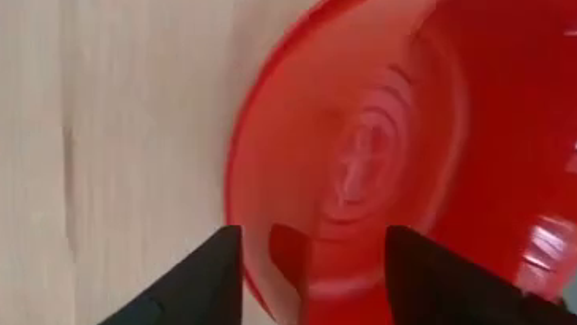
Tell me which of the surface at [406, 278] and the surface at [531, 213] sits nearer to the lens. the surface at [406, 278]
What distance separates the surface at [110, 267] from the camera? 18.2 cm
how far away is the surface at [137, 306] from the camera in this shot 6.8 cm
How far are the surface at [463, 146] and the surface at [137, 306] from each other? 14.4 cm
